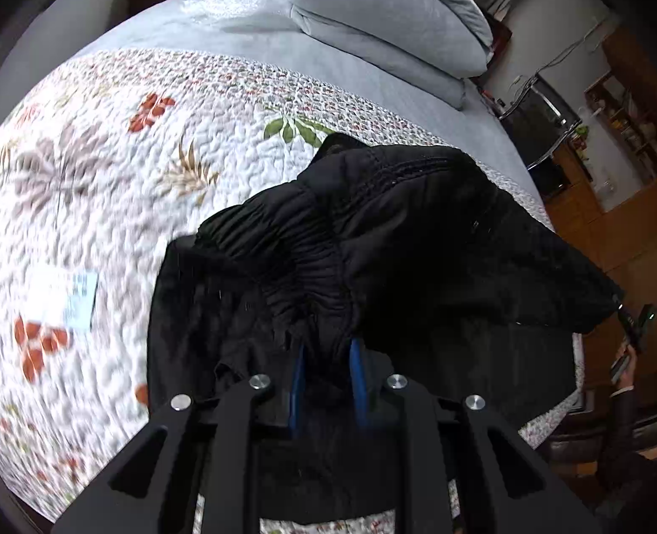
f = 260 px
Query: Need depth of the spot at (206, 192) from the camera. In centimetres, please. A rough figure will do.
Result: Approx. 26 centimetres
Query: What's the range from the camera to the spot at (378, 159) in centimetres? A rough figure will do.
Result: Approx. 14 centimetres
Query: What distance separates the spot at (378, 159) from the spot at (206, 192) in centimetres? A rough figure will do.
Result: Approx. 21 centimetres
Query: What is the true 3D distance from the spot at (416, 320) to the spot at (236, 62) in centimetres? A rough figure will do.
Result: Approx. 58 centimetres
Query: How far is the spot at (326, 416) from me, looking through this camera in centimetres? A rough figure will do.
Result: Approx. 13 centimetres
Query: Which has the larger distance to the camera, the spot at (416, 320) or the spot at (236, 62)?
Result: The spot at (236, 62)
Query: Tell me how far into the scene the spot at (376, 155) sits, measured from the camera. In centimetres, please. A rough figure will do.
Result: Approx. 14 centimetres
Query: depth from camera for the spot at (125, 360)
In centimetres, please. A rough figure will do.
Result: Approx. 16 centimetres
